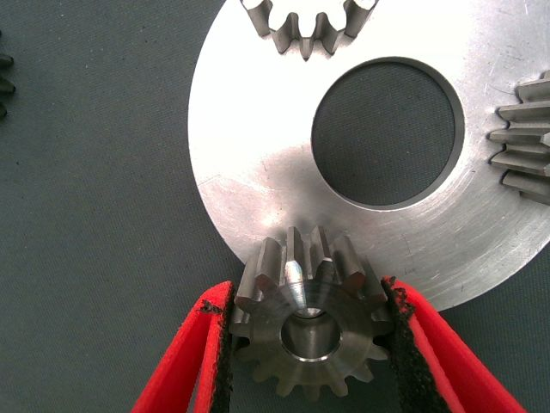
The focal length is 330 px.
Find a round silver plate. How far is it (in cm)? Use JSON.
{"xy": [453, 241], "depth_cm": 11.8}
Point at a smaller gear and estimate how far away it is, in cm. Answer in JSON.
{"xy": [526, 155], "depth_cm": 9.6}
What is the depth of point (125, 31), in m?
0.117
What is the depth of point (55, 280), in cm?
14.2
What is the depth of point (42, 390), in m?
0.156
